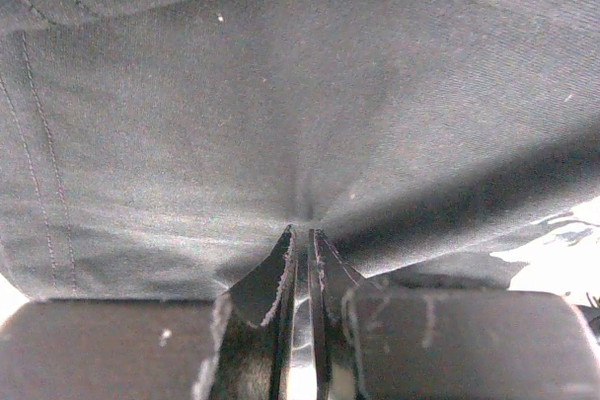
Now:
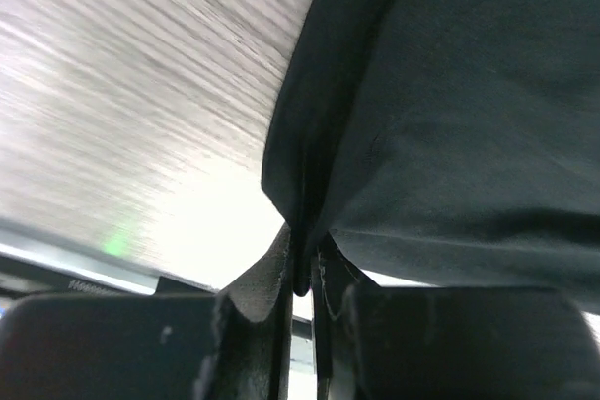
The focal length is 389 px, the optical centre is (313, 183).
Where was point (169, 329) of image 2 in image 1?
on the gripper
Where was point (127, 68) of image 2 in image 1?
out of view
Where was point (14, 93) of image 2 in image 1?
out of view
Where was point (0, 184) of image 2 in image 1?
out of view
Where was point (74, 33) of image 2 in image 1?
out of view
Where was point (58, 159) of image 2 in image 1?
out of view
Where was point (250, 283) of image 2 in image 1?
on the gripper
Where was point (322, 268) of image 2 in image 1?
on the gripper
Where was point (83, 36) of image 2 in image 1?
out of view
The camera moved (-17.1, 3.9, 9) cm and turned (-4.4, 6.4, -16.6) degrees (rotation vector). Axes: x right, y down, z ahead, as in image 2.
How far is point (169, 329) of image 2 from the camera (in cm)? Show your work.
Same point in image 1: it moves with the camera, so can't triangulate
Depth ≈ 3.2 cm
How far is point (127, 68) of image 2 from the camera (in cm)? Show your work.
Same point in image 1: out of view, so can't triangulate
Depth ≈ 10.4 cm
